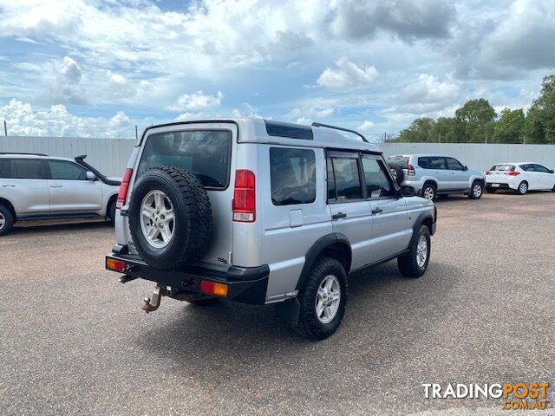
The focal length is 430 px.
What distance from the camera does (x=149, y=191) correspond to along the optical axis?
340 cm

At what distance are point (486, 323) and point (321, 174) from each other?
7.47 ft

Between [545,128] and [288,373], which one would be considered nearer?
[288,373]

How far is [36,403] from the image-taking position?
2920 millimetres

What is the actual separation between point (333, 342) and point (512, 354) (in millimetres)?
1508

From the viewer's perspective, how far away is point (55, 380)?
3.20 metres

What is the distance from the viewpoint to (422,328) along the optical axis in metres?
4.21

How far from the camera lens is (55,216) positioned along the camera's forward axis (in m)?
9.52

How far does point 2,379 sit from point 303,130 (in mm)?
3135

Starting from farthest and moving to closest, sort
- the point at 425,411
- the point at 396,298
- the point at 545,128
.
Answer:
the point at 545,128 → the point at 396,298 → the point at 425,411

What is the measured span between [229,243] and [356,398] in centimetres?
145

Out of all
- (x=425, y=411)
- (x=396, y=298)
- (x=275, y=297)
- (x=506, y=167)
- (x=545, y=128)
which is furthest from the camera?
(x=545, y=128)

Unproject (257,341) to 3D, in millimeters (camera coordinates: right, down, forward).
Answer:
(-186, 1220, 3918)

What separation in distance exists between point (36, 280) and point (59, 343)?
7.86ft

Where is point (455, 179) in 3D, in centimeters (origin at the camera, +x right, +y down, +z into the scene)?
(686, -108, 1656)

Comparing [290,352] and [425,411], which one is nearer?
[425,411]

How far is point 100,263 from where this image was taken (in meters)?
6.75

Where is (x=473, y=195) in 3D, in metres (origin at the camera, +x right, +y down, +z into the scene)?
(7.94, -0.51, 17.39)

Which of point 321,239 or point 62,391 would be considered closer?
point 62,391

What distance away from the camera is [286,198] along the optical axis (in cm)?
359

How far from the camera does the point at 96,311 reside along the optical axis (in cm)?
460

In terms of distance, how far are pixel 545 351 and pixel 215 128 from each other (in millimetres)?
3429

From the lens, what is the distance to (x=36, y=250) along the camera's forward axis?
25.2 ft
